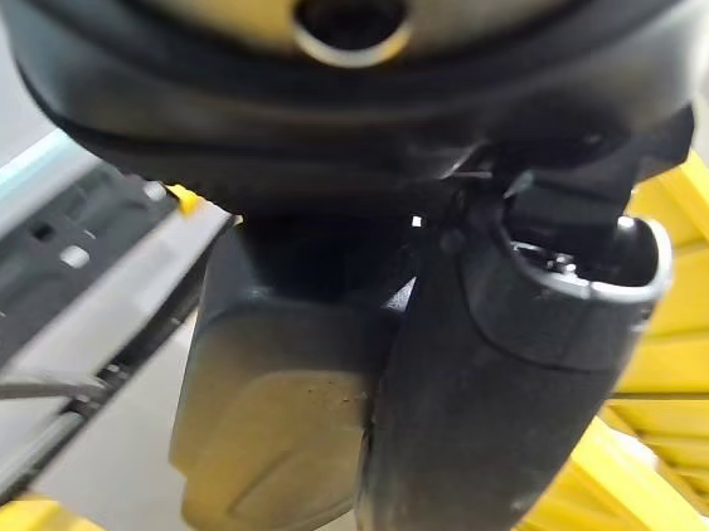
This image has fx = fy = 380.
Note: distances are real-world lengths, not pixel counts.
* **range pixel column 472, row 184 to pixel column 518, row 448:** 4.7 cm
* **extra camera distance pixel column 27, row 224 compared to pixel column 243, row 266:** 16.9 cm
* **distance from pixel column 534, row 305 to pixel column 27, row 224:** 30.5 cm
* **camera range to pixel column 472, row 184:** 6.1 cm
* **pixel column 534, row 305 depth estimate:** 5.5 cm
